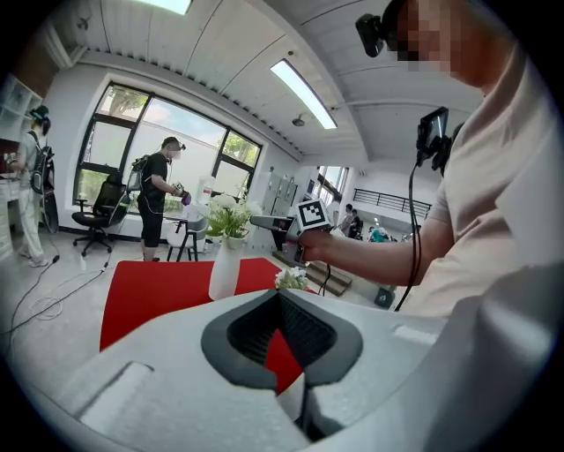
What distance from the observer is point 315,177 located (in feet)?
14.331

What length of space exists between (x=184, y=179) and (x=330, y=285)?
3.529 m

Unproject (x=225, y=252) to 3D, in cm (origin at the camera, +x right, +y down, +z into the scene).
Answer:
(-16.6, 9.0, 38.8)

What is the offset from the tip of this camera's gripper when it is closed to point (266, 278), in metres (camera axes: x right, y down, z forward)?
(-0.074, 0.233, 0.555)

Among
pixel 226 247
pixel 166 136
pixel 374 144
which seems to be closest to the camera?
pixel 226 247

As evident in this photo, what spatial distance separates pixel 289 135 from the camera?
2.833 m

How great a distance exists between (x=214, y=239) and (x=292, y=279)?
233.5 centimetres

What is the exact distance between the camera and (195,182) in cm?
242.8

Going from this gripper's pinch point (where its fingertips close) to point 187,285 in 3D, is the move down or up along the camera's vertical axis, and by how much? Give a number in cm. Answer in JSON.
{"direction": "down", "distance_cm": 18.1}

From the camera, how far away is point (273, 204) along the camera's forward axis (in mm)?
2975

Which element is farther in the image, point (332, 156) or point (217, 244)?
point (332, 156)

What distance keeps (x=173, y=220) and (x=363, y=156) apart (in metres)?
4.034

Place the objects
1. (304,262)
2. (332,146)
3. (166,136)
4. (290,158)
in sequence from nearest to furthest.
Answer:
(304,262), (166,136), (332,146), (290,158)

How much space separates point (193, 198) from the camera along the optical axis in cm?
249.0

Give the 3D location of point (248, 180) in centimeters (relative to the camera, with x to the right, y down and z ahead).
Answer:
(-75.4, -107.8, 319.1)

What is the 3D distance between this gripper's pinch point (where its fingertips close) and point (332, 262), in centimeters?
22.5

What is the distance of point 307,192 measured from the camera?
14.060ft

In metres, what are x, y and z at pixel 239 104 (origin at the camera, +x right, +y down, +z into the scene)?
(-0.774, -2.312, 2.020)

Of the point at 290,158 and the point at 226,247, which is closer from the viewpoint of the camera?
the point at 226,247

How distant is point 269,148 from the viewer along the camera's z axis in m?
2.945

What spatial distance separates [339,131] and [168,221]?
3.629 metres

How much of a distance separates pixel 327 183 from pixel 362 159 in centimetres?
210.0

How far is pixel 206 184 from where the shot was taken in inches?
78.32

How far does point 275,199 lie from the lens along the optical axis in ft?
9.758

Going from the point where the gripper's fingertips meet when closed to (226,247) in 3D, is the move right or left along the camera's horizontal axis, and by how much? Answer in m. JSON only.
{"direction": "left", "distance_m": 0.167}

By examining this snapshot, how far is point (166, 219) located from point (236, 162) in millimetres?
1902

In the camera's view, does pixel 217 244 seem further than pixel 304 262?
Yes
